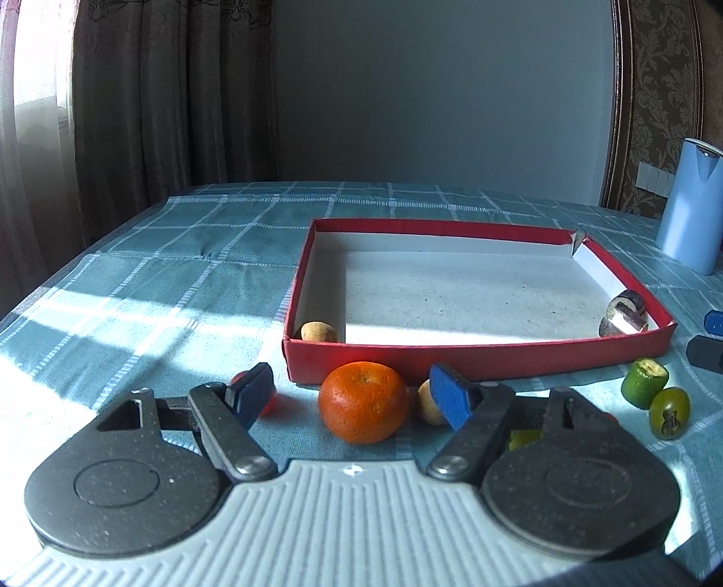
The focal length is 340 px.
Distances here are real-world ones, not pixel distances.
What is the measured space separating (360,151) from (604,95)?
0.93 m

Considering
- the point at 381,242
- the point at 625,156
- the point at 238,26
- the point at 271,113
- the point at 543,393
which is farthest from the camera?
the point at 271,113

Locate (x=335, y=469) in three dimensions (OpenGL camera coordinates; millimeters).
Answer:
(-3, -36, -60)

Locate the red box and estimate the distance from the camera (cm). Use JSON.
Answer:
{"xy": [475, 357], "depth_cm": 17.7}

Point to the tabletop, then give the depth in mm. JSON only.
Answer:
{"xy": [181, 280], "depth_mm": 285}

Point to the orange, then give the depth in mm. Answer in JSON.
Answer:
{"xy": [363, 402], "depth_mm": 145}

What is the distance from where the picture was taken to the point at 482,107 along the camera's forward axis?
3.168ft

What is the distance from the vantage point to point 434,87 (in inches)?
38.70

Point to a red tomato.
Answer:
(270, 403)

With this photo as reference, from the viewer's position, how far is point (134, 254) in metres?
0.34

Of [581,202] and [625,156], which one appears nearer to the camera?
[625,156]

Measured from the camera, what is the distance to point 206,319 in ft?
0.78

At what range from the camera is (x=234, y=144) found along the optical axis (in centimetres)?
105.3

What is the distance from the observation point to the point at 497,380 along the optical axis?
19.1 cm

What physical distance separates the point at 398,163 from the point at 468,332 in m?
1.05

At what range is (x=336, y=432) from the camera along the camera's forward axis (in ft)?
0.48

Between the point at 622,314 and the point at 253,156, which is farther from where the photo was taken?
the point at 253,156

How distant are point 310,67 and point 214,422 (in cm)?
130.4

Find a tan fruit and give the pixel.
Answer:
(428,402)

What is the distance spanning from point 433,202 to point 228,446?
506mm

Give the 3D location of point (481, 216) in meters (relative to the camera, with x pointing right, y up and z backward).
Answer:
(0.188, 0.104, -0.465)

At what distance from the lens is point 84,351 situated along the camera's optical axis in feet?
0.63
